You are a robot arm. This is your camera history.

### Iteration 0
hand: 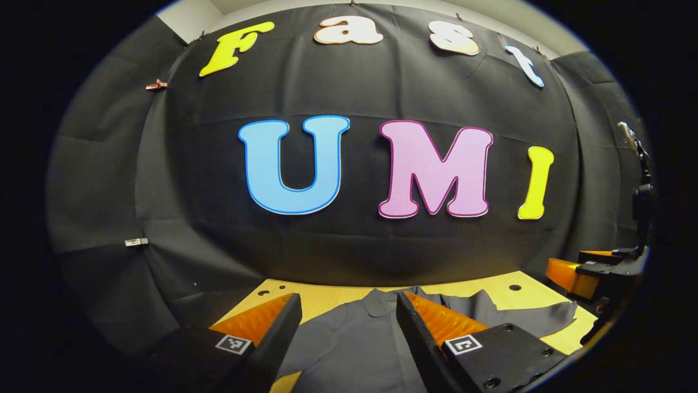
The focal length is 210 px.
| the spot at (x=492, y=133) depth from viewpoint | 48.9 cm |
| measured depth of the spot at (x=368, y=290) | 63.5 cm |
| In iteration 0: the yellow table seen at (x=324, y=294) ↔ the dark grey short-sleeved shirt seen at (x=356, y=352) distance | 29.8 cm |
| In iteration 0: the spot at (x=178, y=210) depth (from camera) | 56.6 cm |

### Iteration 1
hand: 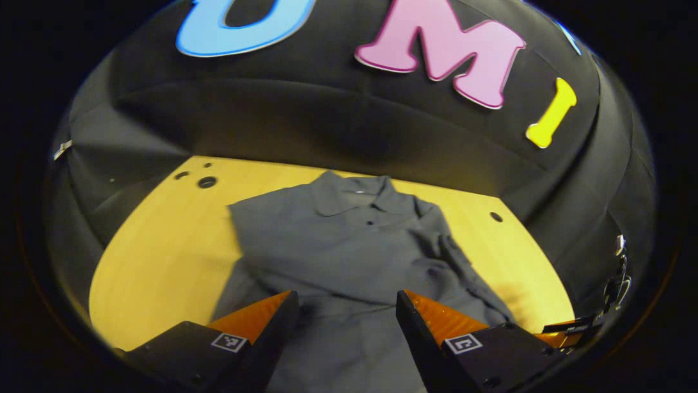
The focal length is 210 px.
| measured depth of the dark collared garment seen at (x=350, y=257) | 27.1 cm |
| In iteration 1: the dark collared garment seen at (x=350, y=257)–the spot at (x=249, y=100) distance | 39.8 cm |

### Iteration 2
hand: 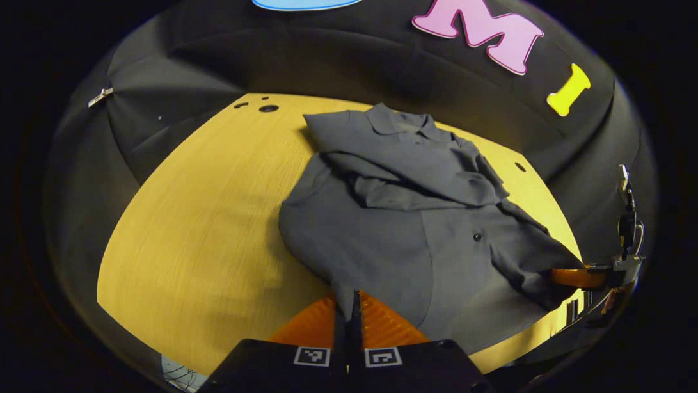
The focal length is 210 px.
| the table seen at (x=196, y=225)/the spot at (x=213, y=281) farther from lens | the table seen at (x=196, y=225) |

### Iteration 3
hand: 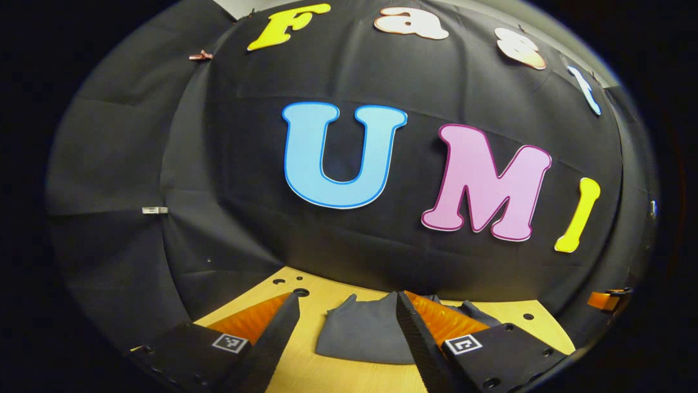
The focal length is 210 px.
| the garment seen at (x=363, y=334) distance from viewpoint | 41.0 cm |
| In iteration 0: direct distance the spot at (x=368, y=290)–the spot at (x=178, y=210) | 77.4 cm |
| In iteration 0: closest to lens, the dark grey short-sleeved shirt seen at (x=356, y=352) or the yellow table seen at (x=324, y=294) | the dark grey short-sleeved shirt |
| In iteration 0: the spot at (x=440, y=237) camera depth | 57.5 cm |
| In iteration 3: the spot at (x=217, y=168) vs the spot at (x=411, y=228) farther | the spot at (x=217, y=168) |
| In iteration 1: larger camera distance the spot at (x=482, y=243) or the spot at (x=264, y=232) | the spot at (x=482, y=243) |
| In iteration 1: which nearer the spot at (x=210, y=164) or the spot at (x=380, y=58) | the spot at (x=380, y=58) |
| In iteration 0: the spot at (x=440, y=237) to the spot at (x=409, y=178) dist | 23.3 cm |
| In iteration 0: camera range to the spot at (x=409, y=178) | 53.5 cm |
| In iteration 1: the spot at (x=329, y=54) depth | 28.7 cm |
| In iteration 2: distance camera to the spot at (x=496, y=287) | 21.3 cm |
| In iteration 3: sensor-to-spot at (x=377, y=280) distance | 61.4 cm |
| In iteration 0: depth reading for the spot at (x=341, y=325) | 44.7 cm |
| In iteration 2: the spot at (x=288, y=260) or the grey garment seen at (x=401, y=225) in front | the spot at (x=288, y=260) |
